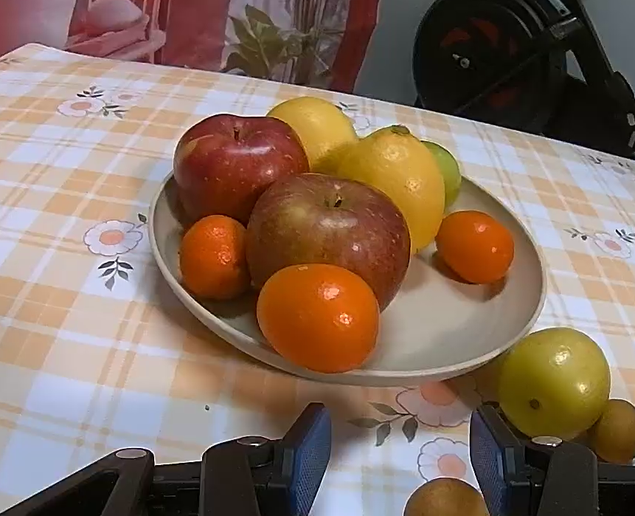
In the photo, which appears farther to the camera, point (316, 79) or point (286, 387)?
point (316, 79)

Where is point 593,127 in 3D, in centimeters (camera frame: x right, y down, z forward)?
(64.5, -32.1, 117.1)

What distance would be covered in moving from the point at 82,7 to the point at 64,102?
25.8cm

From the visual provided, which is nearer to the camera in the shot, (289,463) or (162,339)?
(289,463)

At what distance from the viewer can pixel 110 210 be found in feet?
0.961

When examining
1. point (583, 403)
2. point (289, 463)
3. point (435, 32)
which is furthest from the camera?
point (435, 32)

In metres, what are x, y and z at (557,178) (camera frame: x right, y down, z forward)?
(0.197, -0.068, 0.425)

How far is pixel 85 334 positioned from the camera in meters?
0.221

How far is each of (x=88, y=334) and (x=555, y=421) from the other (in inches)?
7.61

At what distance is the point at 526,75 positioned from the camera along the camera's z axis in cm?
126.5

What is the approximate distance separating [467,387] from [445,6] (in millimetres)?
1414

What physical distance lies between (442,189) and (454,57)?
129.7 cm

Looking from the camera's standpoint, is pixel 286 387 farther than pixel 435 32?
No

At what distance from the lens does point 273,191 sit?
0.707 ft

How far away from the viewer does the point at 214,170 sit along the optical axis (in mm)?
238

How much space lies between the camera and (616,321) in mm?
281

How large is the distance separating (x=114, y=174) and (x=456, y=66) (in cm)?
128.7

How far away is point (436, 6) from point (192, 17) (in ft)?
3.056

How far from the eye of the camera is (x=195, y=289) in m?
0.228

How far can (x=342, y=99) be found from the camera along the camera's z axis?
486 mm

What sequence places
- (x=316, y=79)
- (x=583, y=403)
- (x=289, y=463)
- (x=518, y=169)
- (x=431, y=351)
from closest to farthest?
(x=289, y=463) < (x=583, y=403) < (x=431, y=351) < (x=518, y=169) < (x=316, y=79)

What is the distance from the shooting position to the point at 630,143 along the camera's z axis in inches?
41.93

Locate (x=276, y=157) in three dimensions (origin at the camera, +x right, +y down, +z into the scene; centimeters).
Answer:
(-1.8, -4.4, 24.2)
